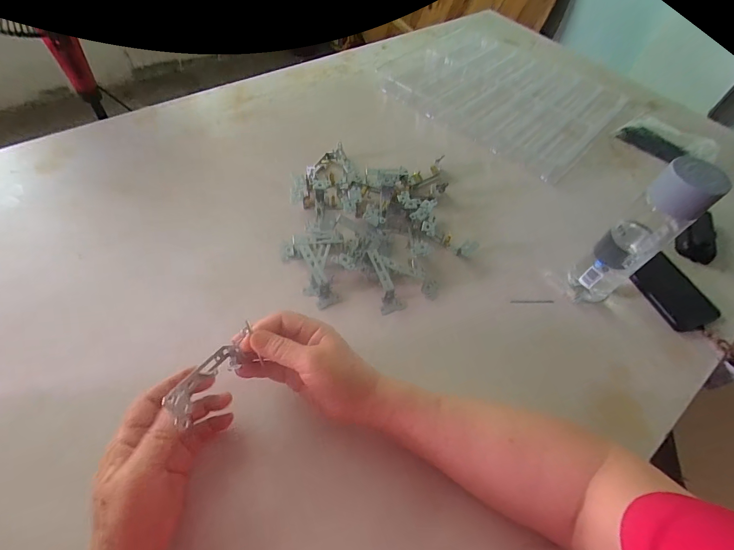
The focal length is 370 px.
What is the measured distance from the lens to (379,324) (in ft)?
1.533

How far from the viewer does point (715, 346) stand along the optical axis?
0.491m

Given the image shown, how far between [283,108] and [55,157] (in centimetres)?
38.8

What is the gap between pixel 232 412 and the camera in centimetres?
38.2

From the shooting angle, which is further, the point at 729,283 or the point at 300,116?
the point at 300,116

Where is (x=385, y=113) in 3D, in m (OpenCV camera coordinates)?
(0.037, -0.317, 0.728)

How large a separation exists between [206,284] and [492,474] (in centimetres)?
39.3

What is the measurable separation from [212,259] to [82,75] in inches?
30.16

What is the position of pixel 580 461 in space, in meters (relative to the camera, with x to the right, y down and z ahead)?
(0.183, 0.160, 0.318)

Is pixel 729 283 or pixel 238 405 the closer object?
pixel 238 405

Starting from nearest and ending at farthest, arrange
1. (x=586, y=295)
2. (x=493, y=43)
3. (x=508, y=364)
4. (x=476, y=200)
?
(x=508, y=364) < (x=586, y=295) < (x=476, y=200) < (x=493, y=43)

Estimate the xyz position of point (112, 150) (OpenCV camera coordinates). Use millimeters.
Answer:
(-427, -209, 622)

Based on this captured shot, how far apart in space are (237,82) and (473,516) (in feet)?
2.710

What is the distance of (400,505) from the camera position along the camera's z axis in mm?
352

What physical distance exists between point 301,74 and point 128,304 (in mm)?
585

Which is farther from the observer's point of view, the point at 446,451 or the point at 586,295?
the point at 586,295

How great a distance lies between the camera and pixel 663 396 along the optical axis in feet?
1.455

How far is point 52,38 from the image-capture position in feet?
2.688

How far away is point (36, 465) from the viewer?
360mm

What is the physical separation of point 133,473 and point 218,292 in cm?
23.4

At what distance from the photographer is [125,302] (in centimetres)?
46.3

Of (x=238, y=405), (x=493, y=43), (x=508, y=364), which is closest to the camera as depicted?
(x=238, y=405)

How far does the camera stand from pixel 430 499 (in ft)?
1.159
